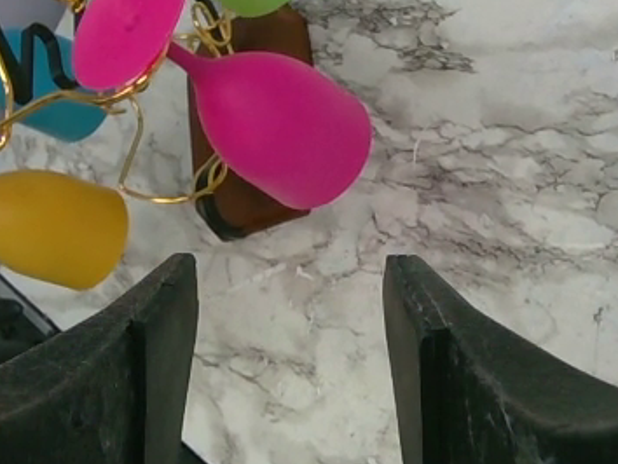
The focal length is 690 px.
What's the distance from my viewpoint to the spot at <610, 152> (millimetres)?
449 millimetres
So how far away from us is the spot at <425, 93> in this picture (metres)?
0.534 metres
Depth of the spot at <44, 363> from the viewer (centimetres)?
9.0 centimetres
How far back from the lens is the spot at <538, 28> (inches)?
19.4 inches
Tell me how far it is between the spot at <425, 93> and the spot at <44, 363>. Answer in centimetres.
47.8 centimetres
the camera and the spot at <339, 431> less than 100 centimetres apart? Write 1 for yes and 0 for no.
1
